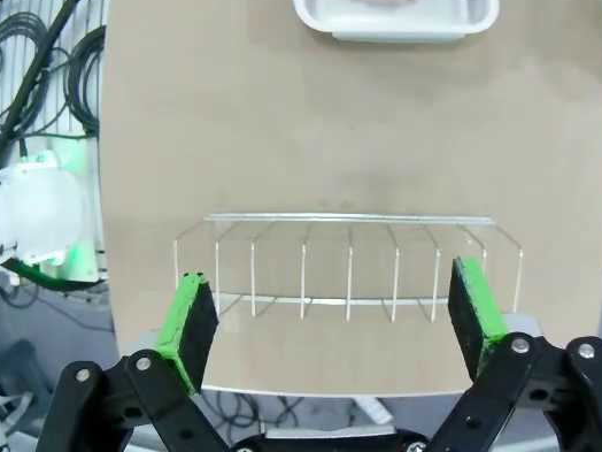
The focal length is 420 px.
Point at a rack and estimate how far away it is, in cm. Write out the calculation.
Position in the image: (376, 257)
Opposite edges: (347, 320), (349, 214)
Apparent span = √((349 − 347)² + (320 − 214)²) = 106 px
Real span ≈ 11.4 cm
Distance = focal length × real span ÷ apparent span = 420 × 11.4 ÷ 106 = 45.2 cm
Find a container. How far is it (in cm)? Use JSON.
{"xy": [460, 8], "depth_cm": 42.0}
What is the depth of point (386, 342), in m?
0.431
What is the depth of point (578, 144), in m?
0.421
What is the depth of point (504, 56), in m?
0.423
